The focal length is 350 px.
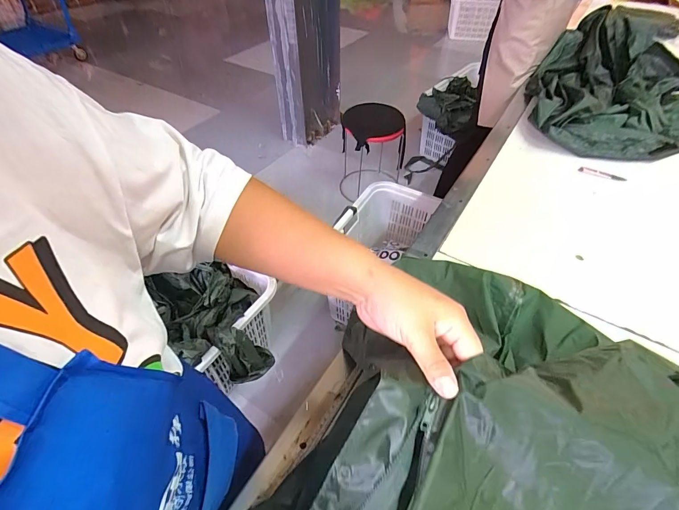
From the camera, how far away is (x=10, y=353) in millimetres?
152

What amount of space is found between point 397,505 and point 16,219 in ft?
1.00

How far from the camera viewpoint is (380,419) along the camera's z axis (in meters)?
0.27

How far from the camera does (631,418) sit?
295 millimetres

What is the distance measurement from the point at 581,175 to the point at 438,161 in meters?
1.63

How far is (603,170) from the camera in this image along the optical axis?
92.6 centimetres

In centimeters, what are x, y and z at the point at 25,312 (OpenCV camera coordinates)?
(-14.3, 2.6, 16.2)

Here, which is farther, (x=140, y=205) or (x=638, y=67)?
(x=638, y=67)

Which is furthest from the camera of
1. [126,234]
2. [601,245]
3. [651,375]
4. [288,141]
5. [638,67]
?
[288,141]

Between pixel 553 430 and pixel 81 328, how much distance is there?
1.053 feet

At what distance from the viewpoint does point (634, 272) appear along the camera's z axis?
88.6cm

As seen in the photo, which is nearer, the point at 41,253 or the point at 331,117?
the point at 41,253

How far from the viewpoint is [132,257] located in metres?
0.28

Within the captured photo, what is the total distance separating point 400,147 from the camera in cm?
209.1

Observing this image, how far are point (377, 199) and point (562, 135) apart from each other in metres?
0.80

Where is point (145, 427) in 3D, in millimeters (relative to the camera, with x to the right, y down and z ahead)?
(-110, 98, 202)

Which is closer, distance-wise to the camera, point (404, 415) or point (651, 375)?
point (404, 415)

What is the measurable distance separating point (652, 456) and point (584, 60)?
61.30 inches

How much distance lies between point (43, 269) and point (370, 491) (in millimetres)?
269

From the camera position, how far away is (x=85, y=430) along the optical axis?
0.562ft

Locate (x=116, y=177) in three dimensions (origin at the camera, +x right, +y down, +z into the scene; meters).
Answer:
(-0.149, -0.052, 0.236)

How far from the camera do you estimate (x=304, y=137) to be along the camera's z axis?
2.41 meters

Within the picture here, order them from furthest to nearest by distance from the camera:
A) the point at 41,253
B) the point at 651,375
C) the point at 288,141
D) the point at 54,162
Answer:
1. the point at 288,141
2. the point at 651,375
3. the point at 54,162
4. the point at 41,253
